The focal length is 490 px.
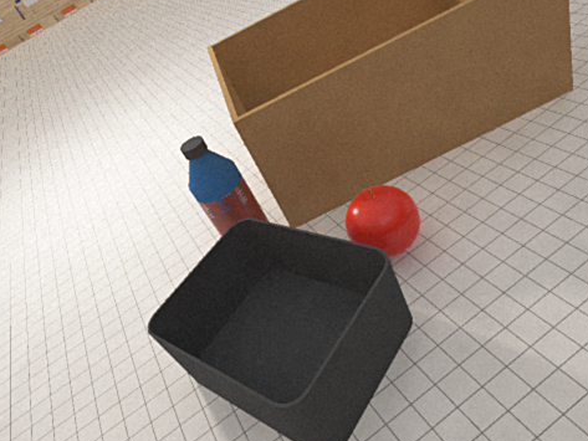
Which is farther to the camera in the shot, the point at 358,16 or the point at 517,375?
the point at 358,16

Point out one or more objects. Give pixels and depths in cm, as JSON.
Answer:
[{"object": "bottle", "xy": [219, 186], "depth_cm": 57.4}, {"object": "bin", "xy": [287, 328], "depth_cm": 52.3}]

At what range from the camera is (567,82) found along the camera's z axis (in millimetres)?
617

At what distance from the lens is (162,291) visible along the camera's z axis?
659 mm

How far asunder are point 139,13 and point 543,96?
189.3 centimetres

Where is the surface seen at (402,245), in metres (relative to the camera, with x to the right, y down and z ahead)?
(0.111, 0.026, 0.505)

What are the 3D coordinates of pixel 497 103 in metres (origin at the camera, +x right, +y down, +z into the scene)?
(0.252, -0.144, 0.610)

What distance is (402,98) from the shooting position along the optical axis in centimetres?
57.5

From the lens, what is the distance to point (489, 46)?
0.563 m

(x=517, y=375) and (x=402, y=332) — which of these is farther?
(x=402, y=332)

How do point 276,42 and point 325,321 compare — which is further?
point 276,42

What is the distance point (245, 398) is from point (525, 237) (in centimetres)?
31.1

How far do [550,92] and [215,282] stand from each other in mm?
474

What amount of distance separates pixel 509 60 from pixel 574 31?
227mm

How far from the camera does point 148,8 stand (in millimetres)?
2088

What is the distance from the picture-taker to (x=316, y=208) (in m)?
0.634

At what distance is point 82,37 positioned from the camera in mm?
2182

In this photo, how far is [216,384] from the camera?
0.449m
